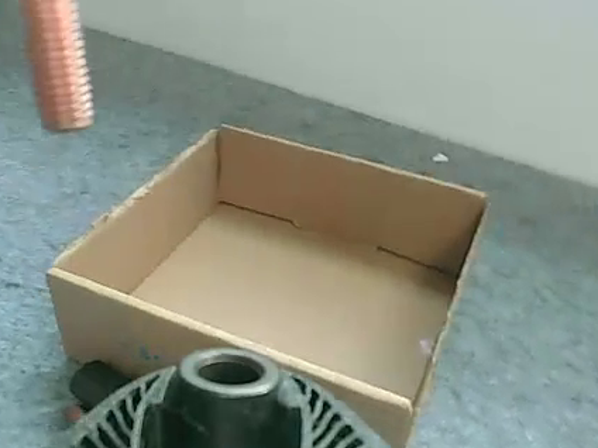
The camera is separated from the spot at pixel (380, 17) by 468mm.
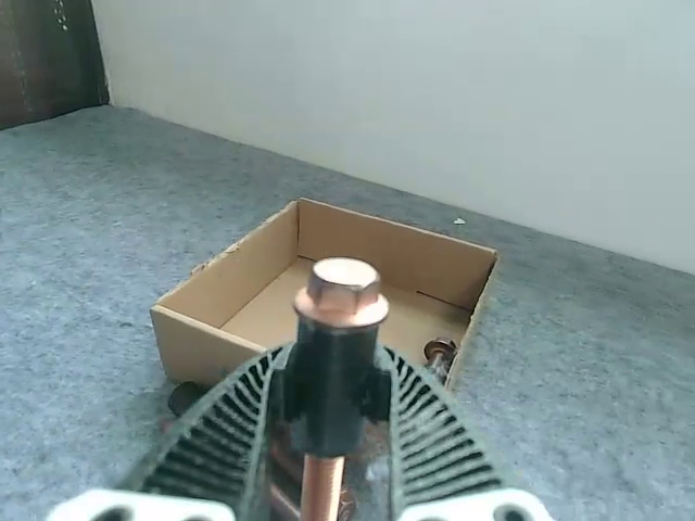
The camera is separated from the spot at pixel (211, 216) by 450mm.
